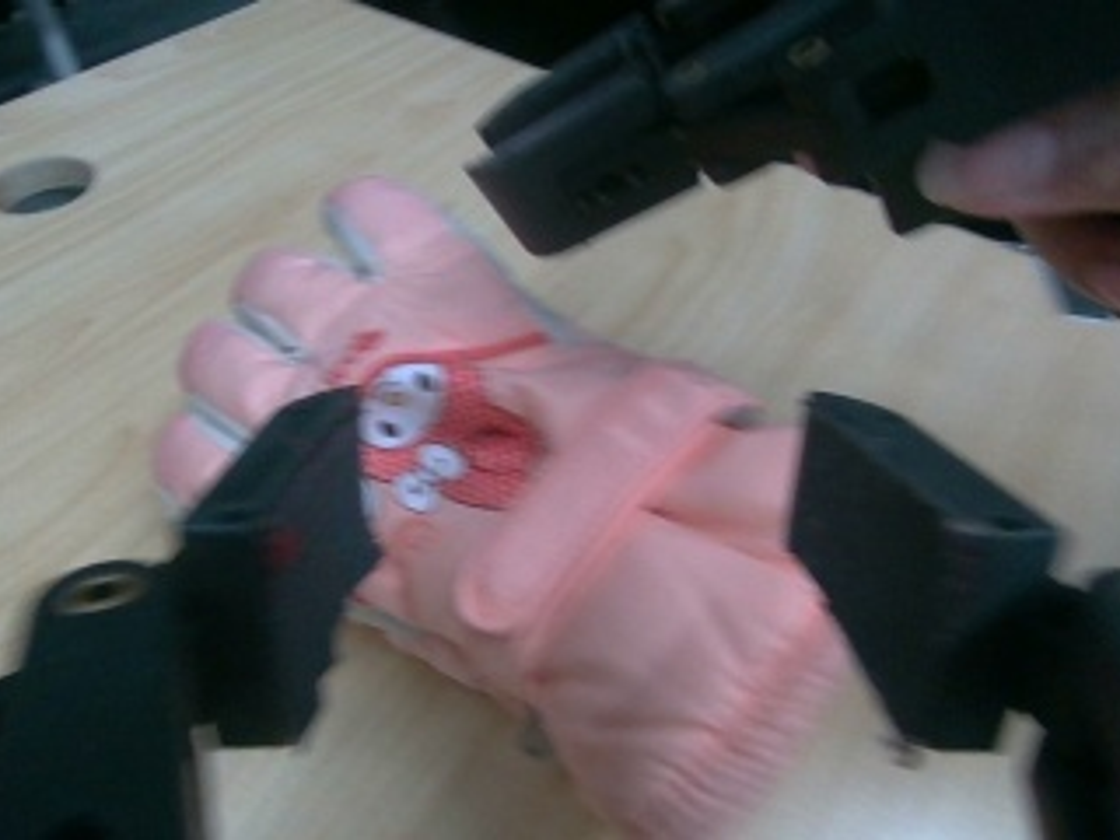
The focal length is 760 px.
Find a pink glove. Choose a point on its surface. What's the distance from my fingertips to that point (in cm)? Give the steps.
Where the fingertips would meet: at (575, 470), depth ≈ 11.4 cm
Pink glove: at (589, 582), depth ≈ 14.5 cm
Forward = object depth - fingertip depth = 14.5 - 11.4 = 3.1 cm
Right of the fingertips ≈ 0.5 cm
Down from the fingertips ≈ 2.4 cm
Distance = √(forward² + right² + down²) = √(3.1² + 0.5² + 2.4²) = 4.0 cm
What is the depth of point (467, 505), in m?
0.17
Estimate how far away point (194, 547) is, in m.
0.07
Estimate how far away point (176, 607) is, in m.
0.07
